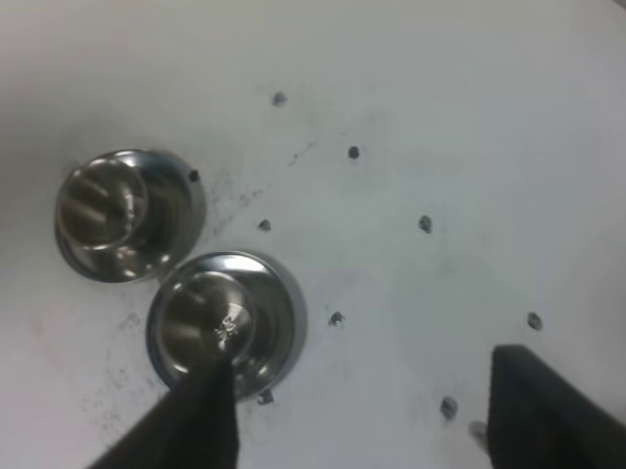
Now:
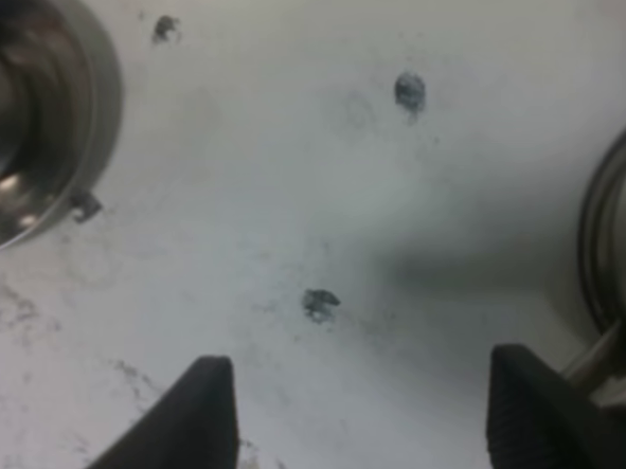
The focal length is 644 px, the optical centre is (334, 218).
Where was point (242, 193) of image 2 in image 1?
[346, 423]
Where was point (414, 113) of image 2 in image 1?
[448, 418]
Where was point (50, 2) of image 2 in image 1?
[285, 285]
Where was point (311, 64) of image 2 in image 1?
[404, 369]
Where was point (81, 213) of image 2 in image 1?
[262, 399]
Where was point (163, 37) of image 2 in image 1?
[334, 324]
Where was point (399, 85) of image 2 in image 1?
[445, 400]
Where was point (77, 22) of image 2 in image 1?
[294, 298]
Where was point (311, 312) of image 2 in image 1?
out of view
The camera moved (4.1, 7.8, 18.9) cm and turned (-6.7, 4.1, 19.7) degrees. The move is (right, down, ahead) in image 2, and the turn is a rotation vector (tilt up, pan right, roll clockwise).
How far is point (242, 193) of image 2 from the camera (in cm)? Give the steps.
Same point in image 1: (346, 423)
Lens distortion: small
With the camera's turn undone = (346, 423) rotated by (6.7, -4.1, -19.7) degrees = (355, 336)
Parallax in y = 336 - 193 = 143 px
Pixels from centre = 336 - 218 = 118 px
Depth = (focal length * move down - pixels from centre * move ahead) / parallax = (644 * 7.8 - 118 * 18.9) / 143 = (5023.2 - 2230.2) / 143 = 2793 / 143 = 19.5 cm
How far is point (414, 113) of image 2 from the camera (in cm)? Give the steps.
Same point in image 1: (448, 418)
Lens distortion: small
With the camera's turn undone = (448, 418) rotated by (6.7, -4.1, -19.7) degrees = (445, 297)
Parallax in y = 297 - 113 = 184 px
Pixels from centre = 297 - 218 = 79 px
Depth = (focal length * move down - pixels from centre * move ahead) / parallax = (644 * 7.8 - 79 * 18.9) / 184 = (5023.2 - 1493.1) / 184 = 3530.1 / 184 = 19.2 cm
